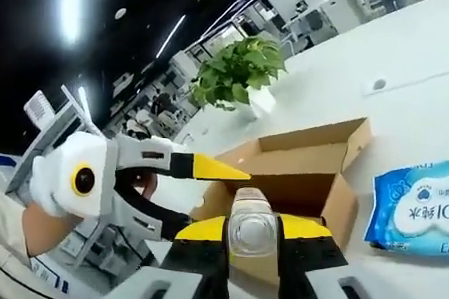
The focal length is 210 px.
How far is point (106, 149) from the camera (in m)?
0.149
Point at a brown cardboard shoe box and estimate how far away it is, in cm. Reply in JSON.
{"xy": [326, 150], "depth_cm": 39.9}
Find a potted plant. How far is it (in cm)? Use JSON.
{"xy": [233, 79], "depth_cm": 69.8}
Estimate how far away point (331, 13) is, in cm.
262.0
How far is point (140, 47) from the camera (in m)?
4.266
